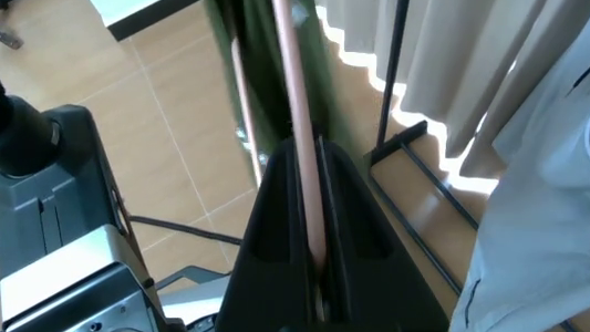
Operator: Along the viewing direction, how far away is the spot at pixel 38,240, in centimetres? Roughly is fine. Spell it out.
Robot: forty-two centimetres
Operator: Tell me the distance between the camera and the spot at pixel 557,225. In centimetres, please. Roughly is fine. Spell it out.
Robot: thirty-seven centimetres
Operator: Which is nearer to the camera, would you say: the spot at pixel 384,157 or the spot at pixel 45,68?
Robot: the spot at pixel 384,157
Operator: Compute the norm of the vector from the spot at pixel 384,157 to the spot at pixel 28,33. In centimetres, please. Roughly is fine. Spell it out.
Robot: two hundred fifteen centimetres
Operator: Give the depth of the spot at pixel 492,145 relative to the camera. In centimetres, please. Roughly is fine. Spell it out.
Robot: ninety centimetres
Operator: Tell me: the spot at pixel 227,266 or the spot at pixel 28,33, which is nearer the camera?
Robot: the spot at pixel 227,266
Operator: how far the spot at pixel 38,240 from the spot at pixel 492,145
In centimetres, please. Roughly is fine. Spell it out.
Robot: ninety-three centimetres
